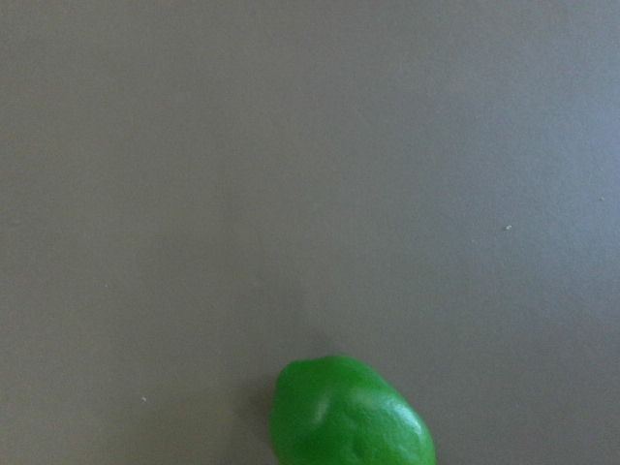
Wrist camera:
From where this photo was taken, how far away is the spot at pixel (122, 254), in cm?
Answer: approximately 19.1 centimetres
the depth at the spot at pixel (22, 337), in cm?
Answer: approximately 18.3 centimetres
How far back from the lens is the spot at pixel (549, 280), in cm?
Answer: approximately 21.8 centimetres
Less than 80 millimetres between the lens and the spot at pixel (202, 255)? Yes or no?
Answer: no
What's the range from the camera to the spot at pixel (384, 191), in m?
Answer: approximately 0.210 metres
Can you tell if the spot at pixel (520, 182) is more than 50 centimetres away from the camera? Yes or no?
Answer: no
